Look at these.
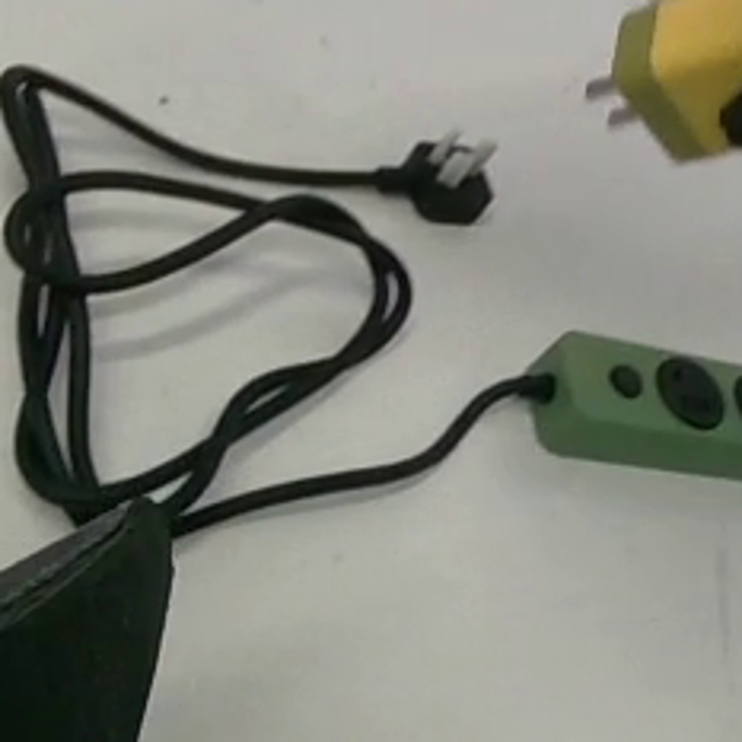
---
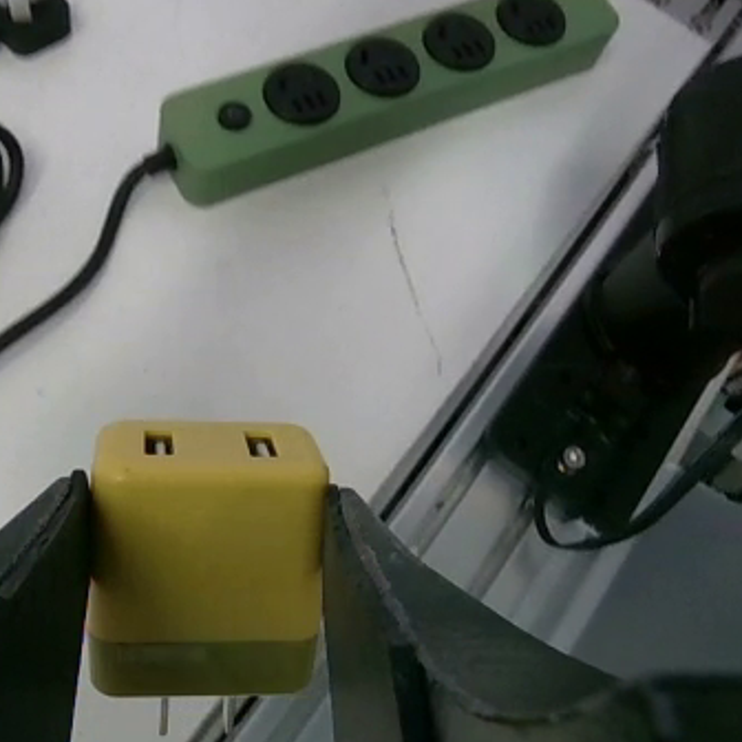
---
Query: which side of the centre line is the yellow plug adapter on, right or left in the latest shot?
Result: left
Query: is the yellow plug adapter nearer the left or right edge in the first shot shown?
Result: right
